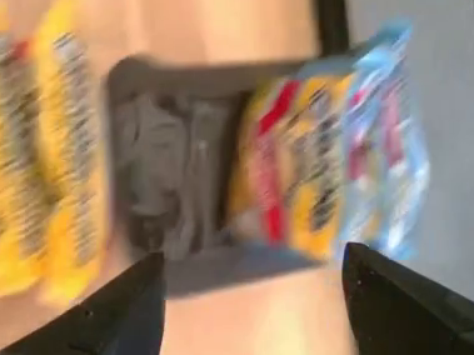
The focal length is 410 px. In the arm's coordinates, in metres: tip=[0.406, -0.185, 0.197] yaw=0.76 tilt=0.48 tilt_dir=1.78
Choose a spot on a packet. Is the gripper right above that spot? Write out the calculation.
Packet: pixel (71, 135)
Where the gripper would land: (151, 242)
Offset right in the picture ≈ -0.051 m
Offset up in the picture ≈ 0.054 m
Picture right, in the arm's axes = (cos(yaw), sin(yaw)) = (cos(0.76), sin(0.76)) = (0.725, 0.689)
Picture up, in the arm's axes = (-sin(yaw), cos(yaw)) = (-0.689, 0.725)
Move = offset right × picture right + offset up × picture up = -0.051 × (0.725, 0.689) + 0.054 × (-0.689, 0.725) = (-0.074, 0.004) m
New position = tip + move = (0.406, -0.185) + (-0.074, 0.004) = (0.332, -0.181) m
Distance to move = √((-0.074)² + 0.004²) = 0.074 m
Lined up (within 0.02 m)? 0.074 ≥ 0.02, so no
